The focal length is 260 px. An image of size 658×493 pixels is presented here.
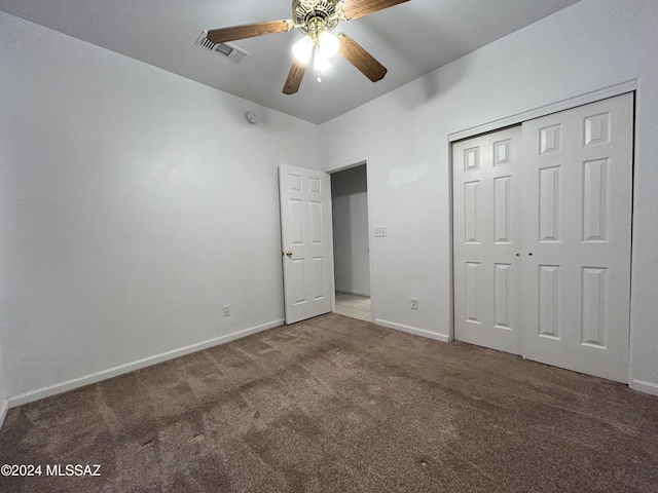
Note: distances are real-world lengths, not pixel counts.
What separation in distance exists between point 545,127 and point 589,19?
693 millimetres

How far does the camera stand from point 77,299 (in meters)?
2.03

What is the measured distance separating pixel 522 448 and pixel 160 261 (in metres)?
2.93

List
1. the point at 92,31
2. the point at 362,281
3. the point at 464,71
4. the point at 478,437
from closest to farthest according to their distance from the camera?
1. the point at 478,437
2. the point at 92,31
3. the point at 464,71
4. the point at 362,281

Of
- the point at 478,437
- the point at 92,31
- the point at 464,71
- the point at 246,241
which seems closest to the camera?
the point at 478,437

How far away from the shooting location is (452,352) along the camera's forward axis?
237 centimetres

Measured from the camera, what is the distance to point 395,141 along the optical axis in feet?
9.53

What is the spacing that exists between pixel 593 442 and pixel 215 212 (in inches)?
128

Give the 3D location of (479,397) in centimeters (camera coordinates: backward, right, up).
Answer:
(-171, 100, -101)

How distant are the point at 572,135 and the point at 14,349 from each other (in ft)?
14.1

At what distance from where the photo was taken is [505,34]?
2.10 meters

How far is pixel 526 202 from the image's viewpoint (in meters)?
2.11

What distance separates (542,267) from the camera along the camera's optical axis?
2082 millimetres

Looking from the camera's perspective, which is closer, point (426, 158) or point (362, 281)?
point (426, 158)

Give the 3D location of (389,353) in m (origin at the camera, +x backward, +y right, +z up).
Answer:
(-2.40, 0.56, -1.00)

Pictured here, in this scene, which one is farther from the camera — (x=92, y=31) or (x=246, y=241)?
(x=246, y=241)

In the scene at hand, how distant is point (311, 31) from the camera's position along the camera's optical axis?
1600 millimetres

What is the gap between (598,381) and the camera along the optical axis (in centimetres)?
182

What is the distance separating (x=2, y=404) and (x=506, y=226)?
396 centimetres

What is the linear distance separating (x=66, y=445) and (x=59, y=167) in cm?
189

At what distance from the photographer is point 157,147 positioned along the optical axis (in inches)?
94.4

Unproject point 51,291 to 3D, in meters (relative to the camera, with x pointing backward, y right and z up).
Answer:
(-1.93, -2.08, -0.34)

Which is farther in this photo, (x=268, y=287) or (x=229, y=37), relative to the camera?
(x=268, y=287)
